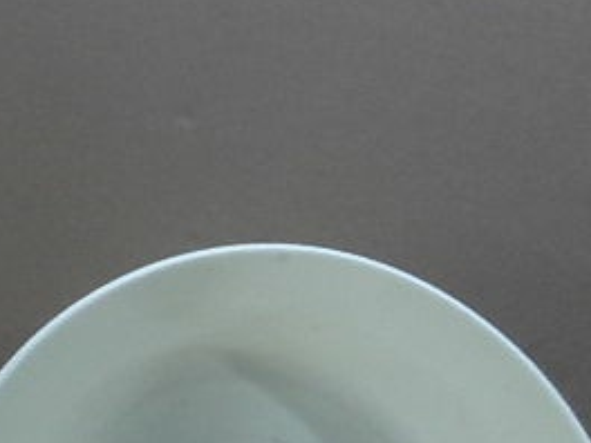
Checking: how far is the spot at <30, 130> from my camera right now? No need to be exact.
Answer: ~23cm
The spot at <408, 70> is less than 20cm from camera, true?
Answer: No
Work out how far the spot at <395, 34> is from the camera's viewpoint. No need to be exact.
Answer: ~26cm
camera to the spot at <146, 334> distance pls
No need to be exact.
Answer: ~20cm
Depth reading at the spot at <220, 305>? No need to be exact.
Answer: ~20cm
